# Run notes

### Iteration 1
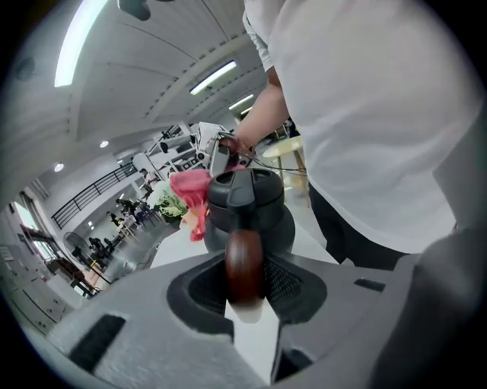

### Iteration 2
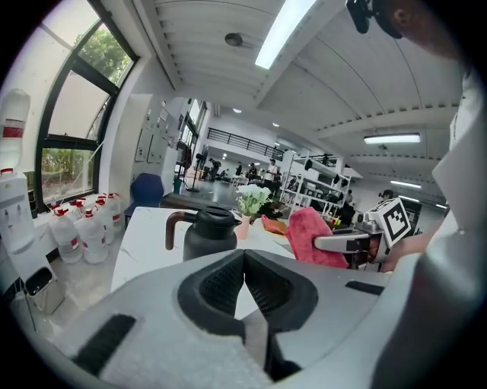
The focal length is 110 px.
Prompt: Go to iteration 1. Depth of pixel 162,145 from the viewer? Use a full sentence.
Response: The camera sees pixel 162,145 at a depth of 203cm.

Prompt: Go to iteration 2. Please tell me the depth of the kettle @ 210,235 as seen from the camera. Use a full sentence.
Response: Relative to the camera, the kettle @ 210,235 sits at a depth of 23cm.

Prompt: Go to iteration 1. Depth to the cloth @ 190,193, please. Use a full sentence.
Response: The distance between the camera and the cloth @ 190,193 comes out to 15cm.

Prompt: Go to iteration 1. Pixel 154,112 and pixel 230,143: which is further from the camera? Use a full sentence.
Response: Between pixel 154,112 and pixel 230,143, the more distant from the lens is pixel 154,112.

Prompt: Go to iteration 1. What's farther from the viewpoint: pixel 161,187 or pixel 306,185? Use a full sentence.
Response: Between pixel 161,187 and pixel 306,185, the object deeper in the scene is pixel 306,185.

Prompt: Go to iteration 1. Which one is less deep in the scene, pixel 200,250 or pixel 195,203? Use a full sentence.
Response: Of pixel 200,250 and pixel 195,203, the shallower in depth is pixel 195,203.

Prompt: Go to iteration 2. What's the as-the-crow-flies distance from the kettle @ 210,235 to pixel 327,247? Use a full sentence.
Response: Measured in 3D, the distance from the kettle @ 210,235 to pixel 327,247 is 23cm.

